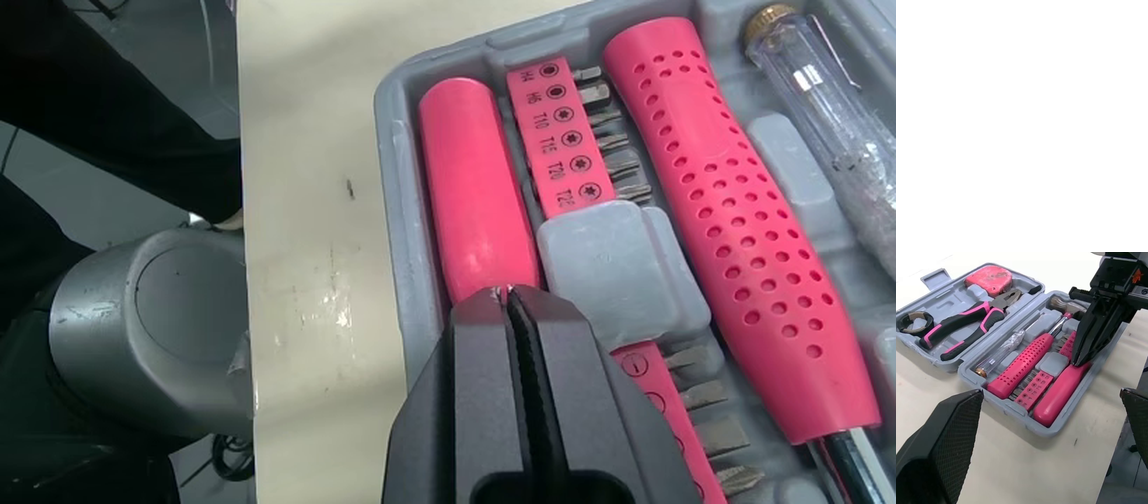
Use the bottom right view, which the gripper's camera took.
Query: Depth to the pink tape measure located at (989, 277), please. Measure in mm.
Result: 318mm
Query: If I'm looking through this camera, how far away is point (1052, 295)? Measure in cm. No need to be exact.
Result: 30cm
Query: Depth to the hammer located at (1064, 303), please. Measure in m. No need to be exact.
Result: 0.29m
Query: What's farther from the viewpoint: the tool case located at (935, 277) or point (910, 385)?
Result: The tool case located at (935, 277)
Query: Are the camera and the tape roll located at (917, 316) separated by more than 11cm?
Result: Yep
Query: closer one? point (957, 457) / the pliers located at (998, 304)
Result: Point (957, 457)
